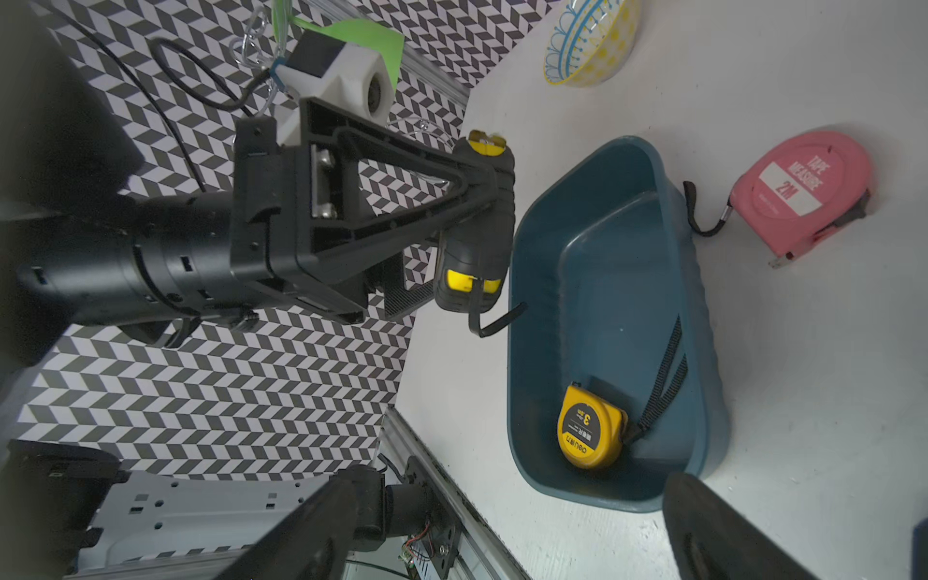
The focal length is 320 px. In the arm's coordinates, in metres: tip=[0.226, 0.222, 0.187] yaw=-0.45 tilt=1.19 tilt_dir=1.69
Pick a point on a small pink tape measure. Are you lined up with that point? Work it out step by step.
Small pink tape measure: pixel (804, 192)
Going straight down, the gripper lands at: (735, 475)
Error right in the image ≈ 0.077 m
Error up in the image ≈ 0.134 m
Image right, in the arm's axes = (cos(yaw), sin(yaw)) = (cos(-0.45), sin(-0.45)) = (0.900, -0.435)
Image up, in the arm's axes = (-sin(yaw), cos(yaw)) = (0.435, 0.900)
Move = error right × image right + error up × image up = 0.077 × (0.900, -0.435) + 0.134 × (0.435, 0.900) = (0.128, 0.087) m
New position = tip + move = (0.226, 0.222) + (0.128, 0.087) = (0.354, 0.309) m
Length of the move = √(0.128² + 0.087²) = 0.155 m
Lined up (within 0.02 m)? 0.155 ≥ 0.02, so no
